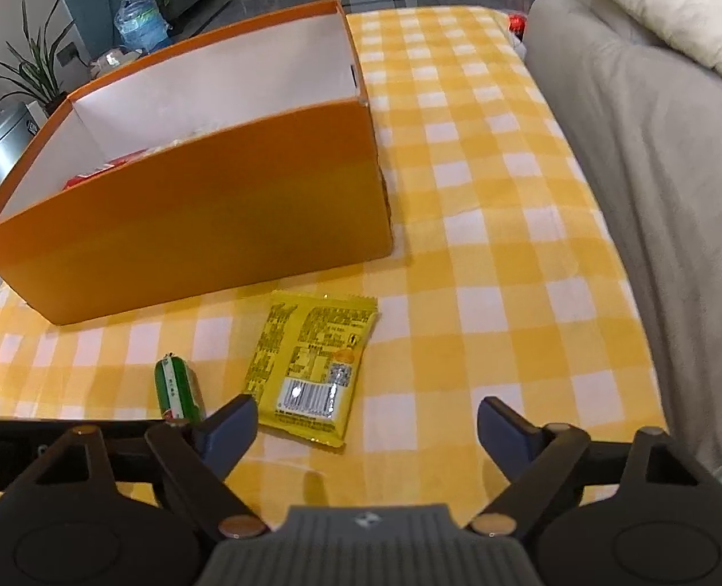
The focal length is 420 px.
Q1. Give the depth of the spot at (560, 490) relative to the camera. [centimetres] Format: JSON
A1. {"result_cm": 6.5}

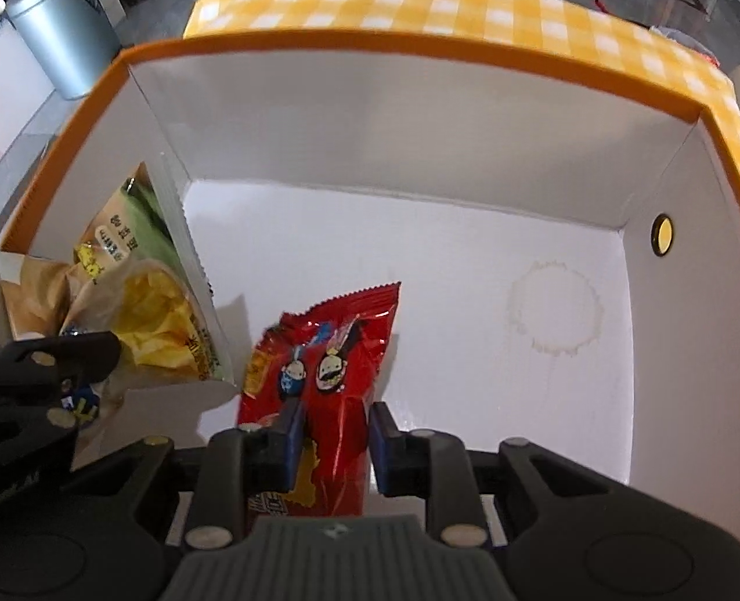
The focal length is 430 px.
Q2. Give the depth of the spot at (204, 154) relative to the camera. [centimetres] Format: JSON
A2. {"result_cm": 24.3}

